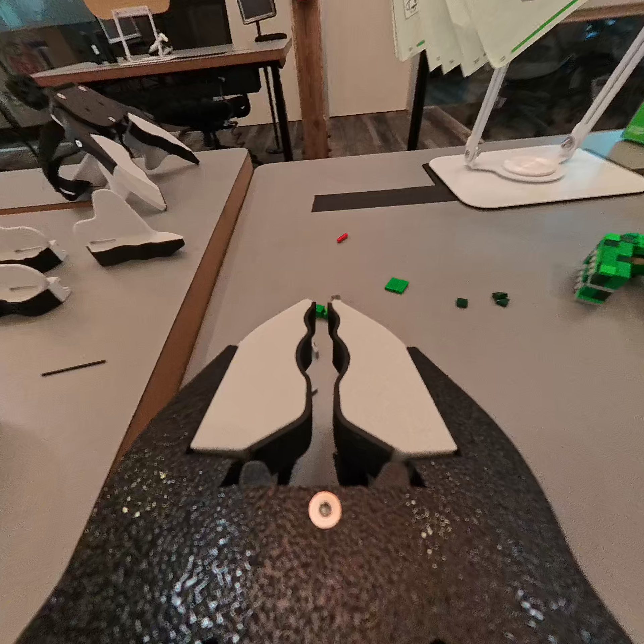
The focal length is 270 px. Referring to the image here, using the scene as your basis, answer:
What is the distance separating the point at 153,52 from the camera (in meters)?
1.39

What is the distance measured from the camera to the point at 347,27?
2641 mm

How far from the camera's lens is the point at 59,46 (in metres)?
2.71

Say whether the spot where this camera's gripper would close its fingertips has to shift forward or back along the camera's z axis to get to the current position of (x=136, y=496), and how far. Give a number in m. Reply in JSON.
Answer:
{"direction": "back", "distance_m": 0.089}

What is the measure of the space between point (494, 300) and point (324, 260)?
0.16 meters

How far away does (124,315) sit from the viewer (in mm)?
206

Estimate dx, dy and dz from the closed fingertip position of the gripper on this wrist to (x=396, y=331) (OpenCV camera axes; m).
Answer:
(0.059, 0.016, 0.070)

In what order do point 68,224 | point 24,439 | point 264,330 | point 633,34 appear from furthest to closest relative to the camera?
1. point 633,34
2. point 68,224
3. point 24,439
4. point 264,330

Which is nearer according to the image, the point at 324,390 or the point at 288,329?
the point at 288,329

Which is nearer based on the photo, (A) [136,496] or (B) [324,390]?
(A) [136,496]

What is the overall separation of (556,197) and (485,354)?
266 mm

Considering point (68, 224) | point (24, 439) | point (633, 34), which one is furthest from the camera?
point (633, 34)

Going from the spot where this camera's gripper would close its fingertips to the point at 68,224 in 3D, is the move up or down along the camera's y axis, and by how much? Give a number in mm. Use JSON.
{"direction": "up", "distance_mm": 106}

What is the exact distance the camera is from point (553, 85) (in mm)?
2250

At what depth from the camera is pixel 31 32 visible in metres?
2.62

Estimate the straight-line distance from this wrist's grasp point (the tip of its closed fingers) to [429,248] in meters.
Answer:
0.19

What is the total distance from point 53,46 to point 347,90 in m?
2.99

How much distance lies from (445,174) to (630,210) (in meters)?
0.20

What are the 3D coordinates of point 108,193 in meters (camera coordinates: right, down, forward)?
(-0.174, -0.105, 0.221)

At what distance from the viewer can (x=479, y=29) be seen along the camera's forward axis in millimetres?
227

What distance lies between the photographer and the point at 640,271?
224 mm

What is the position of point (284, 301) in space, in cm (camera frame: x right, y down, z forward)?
(-3.4, -1.9, 24.7)

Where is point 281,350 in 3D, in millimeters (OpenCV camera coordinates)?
(-14, 10, 94)

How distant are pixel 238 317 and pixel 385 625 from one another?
8.71 inches

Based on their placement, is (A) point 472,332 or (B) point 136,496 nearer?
(B) point 136,496

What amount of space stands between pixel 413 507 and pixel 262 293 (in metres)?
0.23

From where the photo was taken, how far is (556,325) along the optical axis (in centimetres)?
20.6
